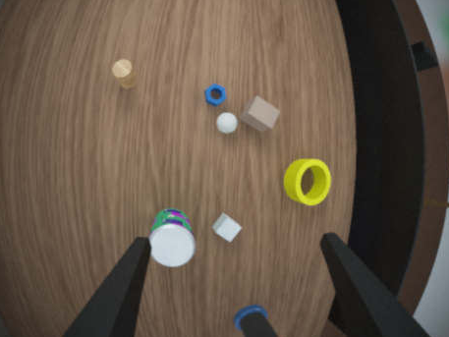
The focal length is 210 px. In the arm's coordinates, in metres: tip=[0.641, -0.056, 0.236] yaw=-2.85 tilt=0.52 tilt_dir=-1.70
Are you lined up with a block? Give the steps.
Block: at (226, 227)
Going straight down, the gripper lands at: (192, 183)
Offset right in the picture ≈ 0.061 m
Offset up in the picture ≈ -0.082 m
Picture right, in the arm's axes = (cos(yaw), sin(yaw)) = (cos(-2.85), sin(-2.85)) = (-0.958, -0.287)
Picture up, in the arm's axes = (-sin(yaw), cos(yaw)) = (0.287, -0.958)
Move = offset right × picture right + offset up × picture up = 0.061 × (-0.958, -0.287) + (-0.082) × (0.287, -0.958) = (-0.082, 0.061) m
Target = tip + move = (0.641, -0.056) + (-0.082, 0.061) = (0.559, 0.005) m
Distance to move = √((-0.082)² + 0.061²) = 0.102 m
Lined up (within 0.02 m)? 0.102 ≥ 0.02, so no
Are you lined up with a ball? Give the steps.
Ball: at (226, 122)
Going straight down, the gripper lands at: (192, 183)
Offset right in the picture ≈ 0.060 m
Offset up in the picture ≈ 0.118 m
Picture right, in the arm's axes = (cos(yaw), sin(yaw)) = (cos(-2.85), sin(-2.85)) = (-0.958, -0.287)
Picture up, in the arm's axes = (-sin(yaw), cos(yaw)) = (0.287, -0.958)
Move = offset right × picture right + offset up × picture up = 0.060 × (-0.958, -0.287) + 0.118 × (0.287, -0.958) = (-0.024, -0.130) m
Target = tip + move = (0.641, -0.056) + (-0.024, -0.130) = (0.617, -0.186) m
Distance to move = √((-0.024)² + (-0.130)²) = 0.132 m
Lined up (within 0.02 m)? 0.132 ≥ 0.02, so no
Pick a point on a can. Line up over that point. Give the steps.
Can: at (172, 238)
Going straight down, the gripper lands at: (192, 183)
Offset right in the picture ≈ -0.042 m
Offset up in the picture ≈ -0.069 m
Picture right, in the arm's axes = (cos(yaw), sin(yaw)) = (cos(-2.85), sin(-2.85)) = (-0.958, -0.287)
Picture up, in the arm's axes = (-sin(yaw), cos(yaw)) = (0.287, -0.958)
Move = offset right × picture right + offset up × picture up = -0.042 × (-0.958, -0.287) + (-0.069) × (0.287, -0.958) = (0.020, 0.078) m
Target = tip + move = (0.641, -0.056) + (0.020, 0.078) = (0.661, 0.022) m
Distance to move = √(0.020² + 0.078²) = 0.081 m
Lined up before the move (within 0.02 m)? 0.081 ≥ 0.02, so no
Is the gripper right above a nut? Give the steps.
Nut: at (218, 90)
Going straight down, the gripper lands at: (192, 183)
Offset right in the picture ≈ 0.051 m
Offset up in the picture ≈ 0.187 m
Picture right, in the arm's axes = (cos(yaw), sin(yaw)) = (cos(-2.85), sin(-2.85)) = (-0.958, -0.287)
Picture up, in the arm's axes = (-sin(yaw), cos(yaw)) = (0.287, -0.958)
Move = offset right × picture right + offset up × picture up = 0.051 × (-0.958, -0.287) + 0.187 × (0.287, -0.958) = (0.005, -0.194) m
Target = tip + move = (0.641, -0.056) + (0.005, -0.194) = (0.646, -0.250) m
Distance to move = √(0.005² + (-0.194)²) = 0.194 m
Lined up (within 0.02 m)? 0.194 ≥ 0.02, so no
